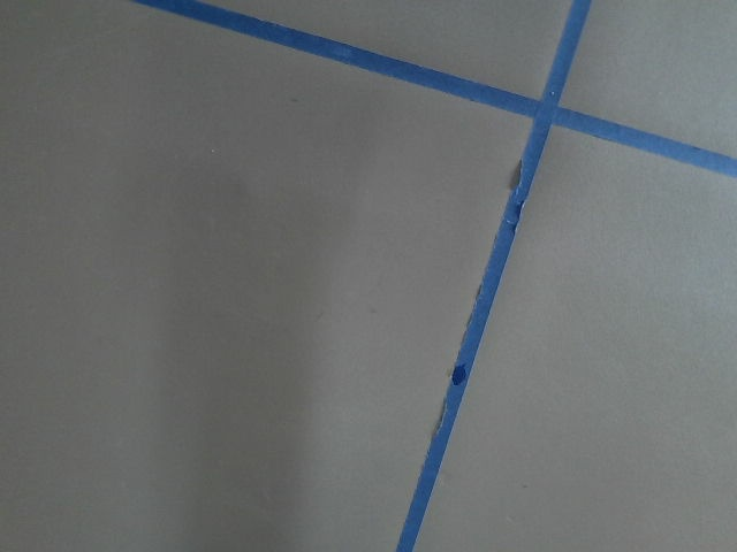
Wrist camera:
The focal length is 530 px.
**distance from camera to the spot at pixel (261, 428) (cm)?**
~33.1 centimetres.

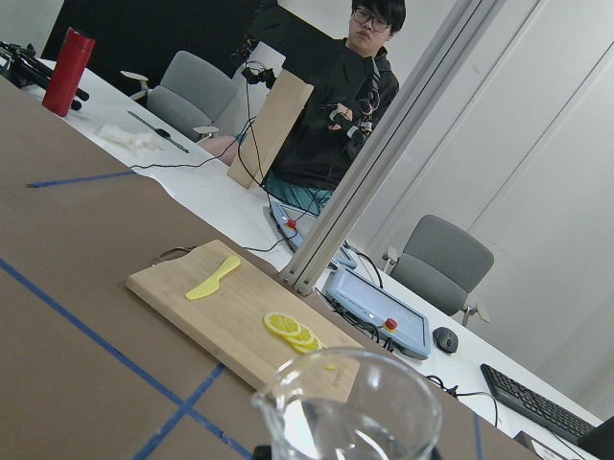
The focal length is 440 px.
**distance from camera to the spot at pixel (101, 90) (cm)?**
~154.9 centimetres.

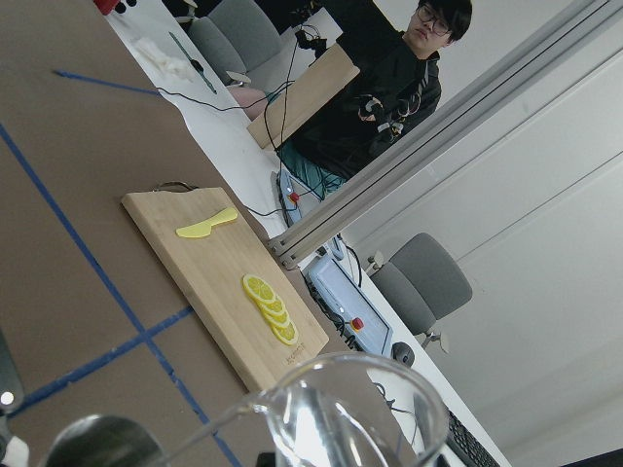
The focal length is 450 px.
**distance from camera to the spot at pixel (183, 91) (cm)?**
~126.5 centimetres.

